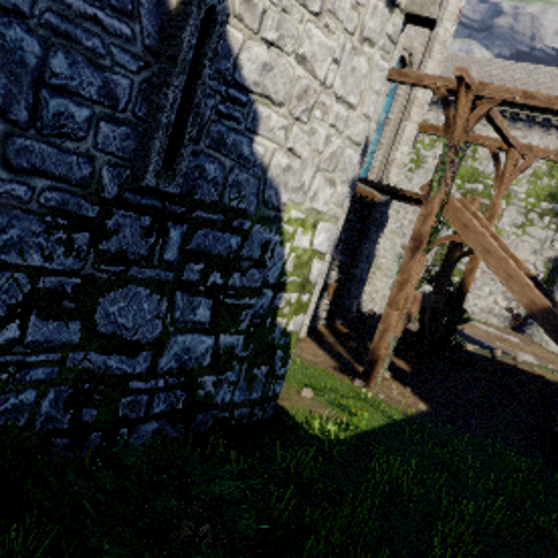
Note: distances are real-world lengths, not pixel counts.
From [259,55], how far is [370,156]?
13.4 metres

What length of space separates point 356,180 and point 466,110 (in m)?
3.96

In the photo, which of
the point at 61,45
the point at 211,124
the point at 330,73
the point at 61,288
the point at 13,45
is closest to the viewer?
the point at 13,45

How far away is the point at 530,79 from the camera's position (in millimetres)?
42273

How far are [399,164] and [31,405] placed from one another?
55.0 ft

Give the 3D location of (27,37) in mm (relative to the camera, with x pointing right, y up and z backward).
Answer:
(-2110, 1992, -5553)

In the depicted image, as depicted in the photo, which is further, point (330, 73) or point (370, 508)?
point (330, 73)

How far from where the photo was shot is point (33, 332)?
21.3 feet

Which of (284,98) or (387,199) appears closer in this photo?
(284,98)

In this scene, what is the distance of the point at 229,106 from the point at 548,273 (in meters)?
37.5

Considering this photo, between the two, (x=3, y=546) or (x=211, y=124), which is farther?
(x=211, y=124)

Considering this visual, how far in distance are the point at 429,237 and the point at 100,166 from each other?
11418 millimetres

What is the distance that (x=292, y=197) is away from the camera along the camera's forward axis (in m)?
9.80

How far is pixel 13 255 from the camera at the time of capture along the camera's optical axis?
6.04 m

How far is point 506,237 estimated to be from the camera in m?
42.6

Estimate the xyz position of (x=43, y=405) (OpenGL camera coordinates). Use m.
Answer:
(-2.58, -1.40, -6.91)

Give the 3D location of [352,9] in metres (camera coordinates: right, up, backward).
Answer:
(1.03, 3.77, -9.56)

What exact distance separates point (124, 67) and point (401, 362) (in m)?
15.0

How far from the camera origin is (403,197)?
780 inches

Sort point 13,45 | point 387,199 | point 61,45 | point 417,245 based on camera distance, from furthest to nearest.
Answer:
point 387,199 → point 417,245 → point 61,45 → point 13,45

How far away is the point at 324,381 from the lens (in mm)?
15742

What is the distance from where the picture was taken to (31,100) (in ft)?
18.8

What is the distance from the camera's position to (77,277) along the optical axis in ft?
22.3
